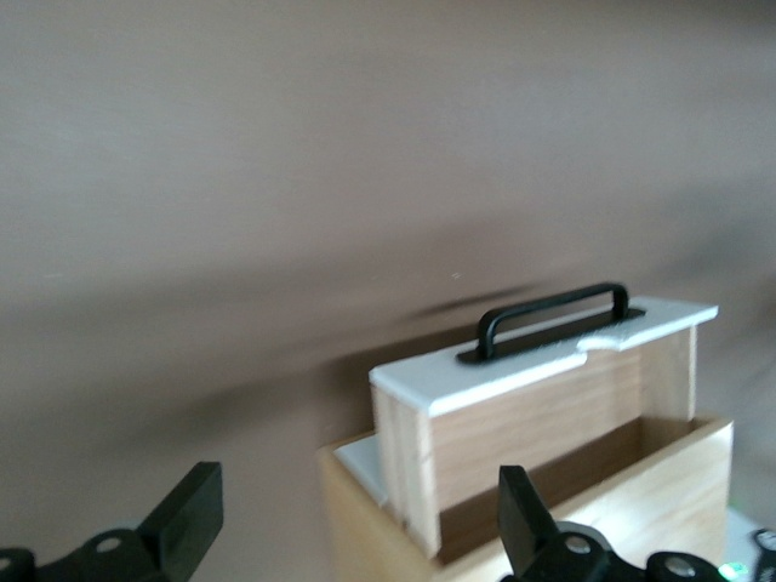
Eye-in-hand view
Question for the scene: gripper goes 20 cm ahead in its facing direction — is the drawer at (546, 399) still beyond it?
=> Yes
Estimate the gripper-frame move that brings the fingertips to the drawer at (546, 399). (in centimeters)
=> Shift 15.9 cm to the right, 6.3 cm down and 28.4 cm forward.
